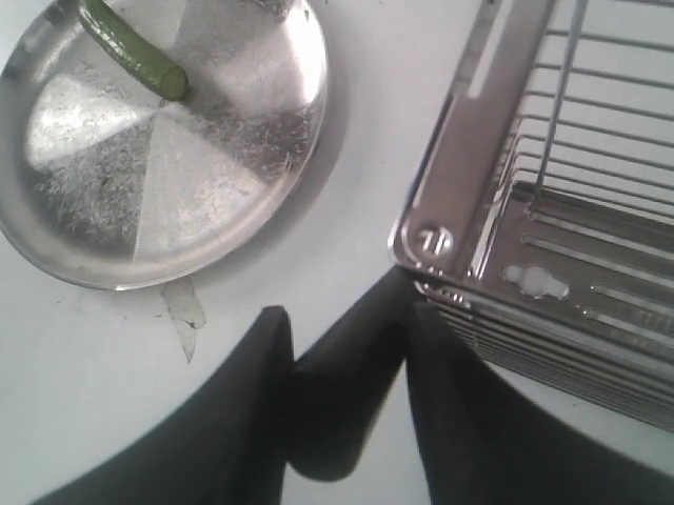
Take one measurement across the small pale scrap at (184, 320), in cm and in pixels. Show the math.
True size ≈ 2.0 cm
Endpoints: (174, 324), (203, 313)
Apparent size = √((203 − 174)² + (324 − 313)²) = 31 px
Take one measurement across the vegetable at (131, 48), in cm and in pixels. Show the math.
True size ≈ 2.4 cm
Endpoints: (119, 63), (142, 36)
Apparent size = √((142 − 119)² + (63 − 36)²) = 35 px
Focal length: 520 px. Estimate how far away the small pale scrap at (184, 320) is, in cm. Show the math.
Depth = focal length × true size / apparent size = 520 × 2.0 / 31 = 33.5 cm
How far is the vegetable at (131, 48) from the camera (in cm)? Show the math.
Depth = focal length × true size / apparent size = 520 × 2.4 / 35 = 35.7 cm
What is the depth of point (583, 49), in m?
0.307
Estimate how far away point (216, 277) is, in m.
0.318
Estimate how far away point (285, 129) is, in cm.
33.2
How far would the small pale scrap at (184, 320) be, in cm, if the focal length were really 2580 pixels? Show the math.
Depth = focal length × true size / apparent size = 2580 × 2.0 / 31 = 166.5 cm
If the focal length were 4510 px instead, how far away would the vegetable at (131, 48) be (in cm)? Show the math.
Depth = focal length × true size / apparent size = 4510 × 2.4 / 35 = 309.3 cm
